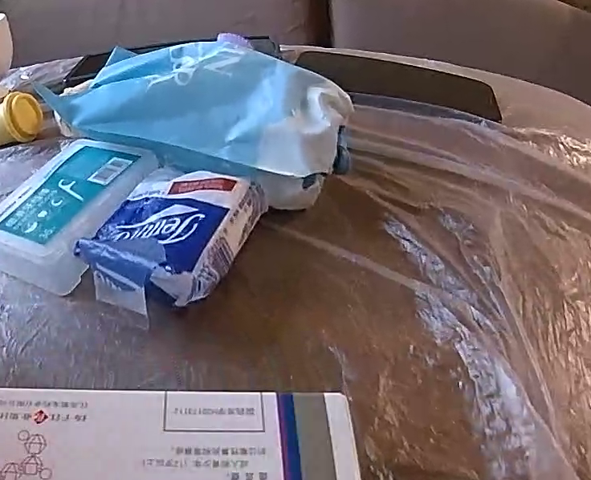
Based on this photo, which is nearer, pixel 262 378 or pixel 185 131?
pixel 262 378

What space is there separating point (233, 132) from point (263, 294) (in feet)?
0.24

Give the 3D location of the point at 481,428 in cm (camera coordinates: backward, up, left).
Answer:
(-15.1, -5.8, -6.6)

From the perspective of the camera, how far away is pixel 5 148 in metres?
0.29

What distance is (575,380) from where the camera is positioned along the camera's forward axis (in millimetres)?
166

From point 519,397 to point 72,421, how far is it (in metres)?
0.15

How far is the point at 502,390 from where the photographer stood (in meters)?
0.16

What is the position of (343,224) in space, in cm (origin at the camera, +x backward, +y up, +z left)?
(-22.3, 0.7, -2.1)

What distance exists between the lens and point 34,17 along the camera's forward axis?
1.18 meters

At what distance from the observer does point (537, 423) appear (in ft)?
0.50

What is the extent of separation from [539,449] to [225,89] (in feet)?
0.62

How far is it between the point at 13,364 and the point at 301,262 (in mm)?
122

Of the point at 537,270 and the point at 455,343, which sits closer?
the point at 455,343

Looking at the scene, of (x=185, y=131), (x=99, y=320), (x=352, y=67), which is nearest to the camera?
(x=99, y=320)

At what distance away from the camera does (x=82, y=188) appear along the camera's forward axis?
0.21m

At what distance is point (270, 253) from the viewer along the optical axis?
20.7 cm

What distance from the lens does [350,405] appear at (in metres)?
0.16

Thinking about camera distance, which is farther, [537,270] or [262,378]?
[537,270]

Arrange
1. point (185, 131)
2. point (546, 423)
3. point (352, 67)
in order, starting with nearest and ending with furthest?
1. point (546, 423)
2. point (185, 131)
3. point (352, 67)

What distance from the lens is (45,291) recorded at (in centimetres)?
19.1

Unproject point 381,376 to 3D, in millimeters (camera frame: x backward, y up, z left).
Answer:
(-164, -45, -30)

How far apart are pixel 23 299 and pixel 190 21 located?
3.918 ft

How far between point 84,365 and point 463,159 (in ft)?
0.73
